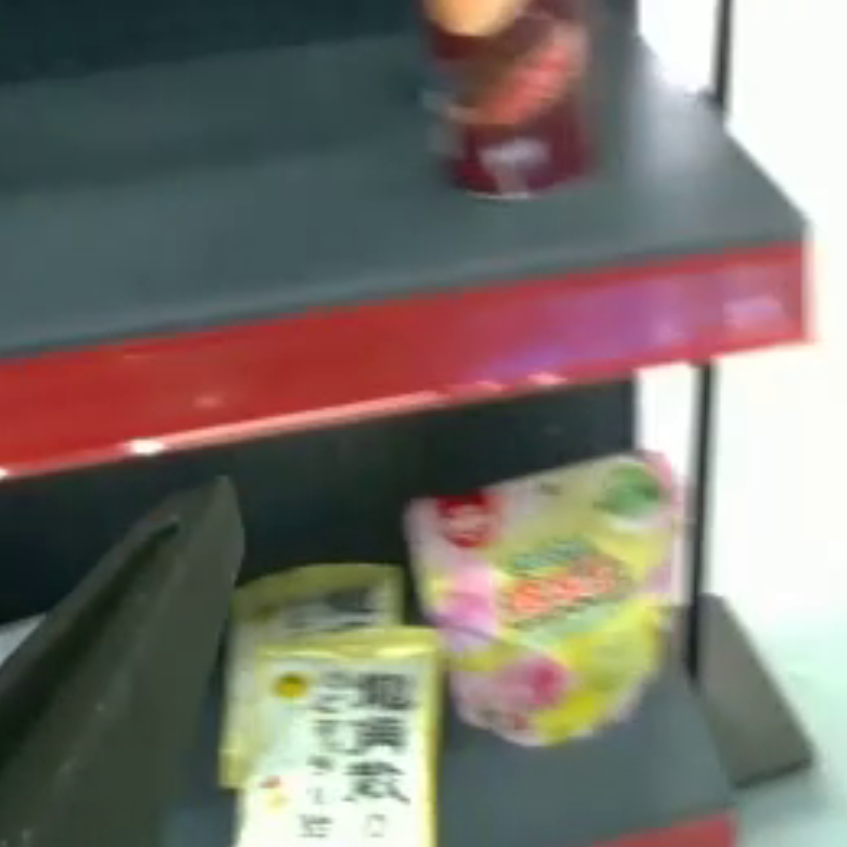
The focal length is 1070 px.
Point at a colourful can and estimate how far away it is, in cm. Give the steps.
Position in the image: (513, 50)
Endpoints: (440, 84), (586, 79)
Size in pixels = √((586 − 440)² + (84 − 79)²) = 146 px
Real size ≈ 5.9 cm
Depth = focal length × real size / size in pixels = 1070 × 5.9 / 146 = 43.2 cm
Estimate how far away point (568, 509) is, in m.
0.671
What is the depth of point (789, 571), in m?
1.720
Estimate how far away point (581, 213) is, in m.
0.440
